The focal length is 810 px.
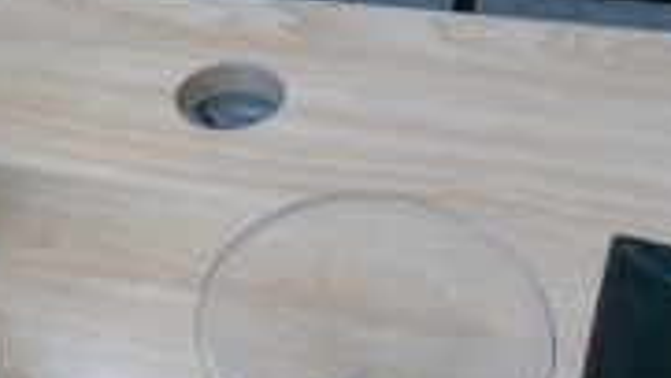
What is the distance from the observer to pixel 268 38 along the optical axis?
39.8cm

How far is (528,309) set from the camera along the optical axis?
169 millimetres

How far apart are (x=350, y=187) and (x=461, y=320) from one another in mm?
141

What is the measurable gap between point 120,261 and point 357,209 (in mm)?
136

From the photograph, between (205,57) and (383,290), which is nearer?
(383,290)

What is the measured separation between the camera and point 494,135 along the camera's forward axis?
348 millimetres

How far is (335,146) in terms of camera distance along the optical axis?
13.43 inches

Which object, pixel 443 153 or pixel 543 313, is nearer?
pixel 543 313

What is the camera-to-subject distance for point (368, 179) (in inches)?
12.89

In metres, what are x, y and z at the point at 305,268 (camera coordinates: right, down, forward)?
(-0.007, 0.019, 0.189)

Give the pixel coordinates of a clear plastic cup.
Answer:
(376, 361)

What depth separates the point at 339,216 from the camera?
187 millimetres

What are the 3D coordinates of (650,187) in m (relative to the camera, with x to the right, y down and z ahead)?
(0.117, 0.000, 0.328)

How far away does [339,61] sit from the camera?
0.384 meters

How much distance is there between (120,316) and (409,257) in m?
0.126

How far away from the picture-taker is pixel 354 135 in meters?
0.346

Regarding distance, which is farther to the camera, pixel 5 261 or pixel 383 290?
pixel 5 261

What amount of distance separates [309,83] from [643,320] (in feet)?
0.948
